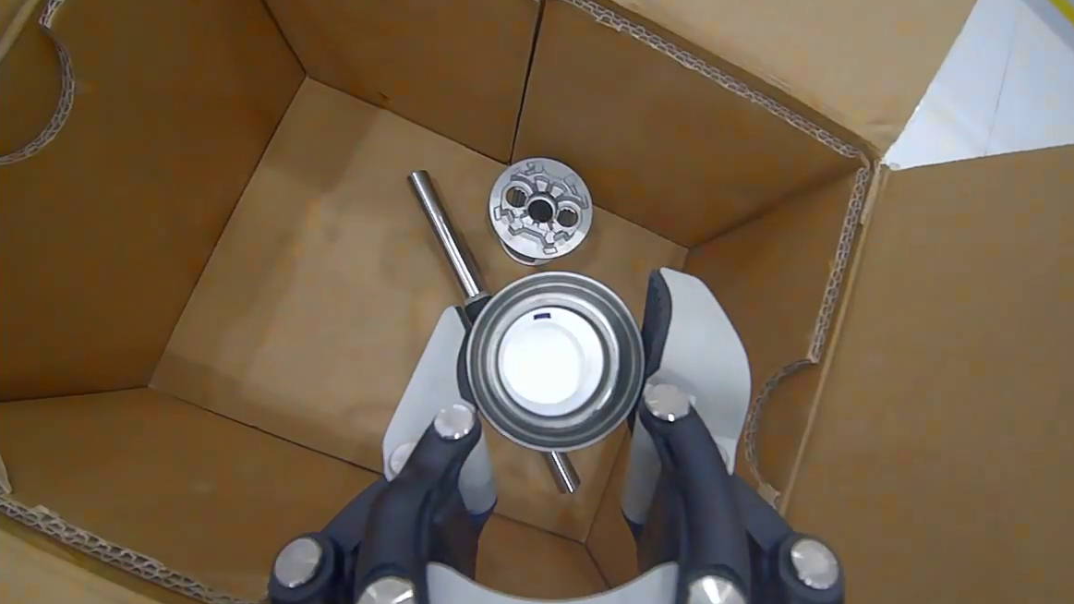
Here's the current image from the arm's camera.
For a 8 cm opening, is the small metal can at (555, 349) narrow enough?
yes
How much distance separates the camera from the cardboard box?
I'd estimate 21.9 cm.
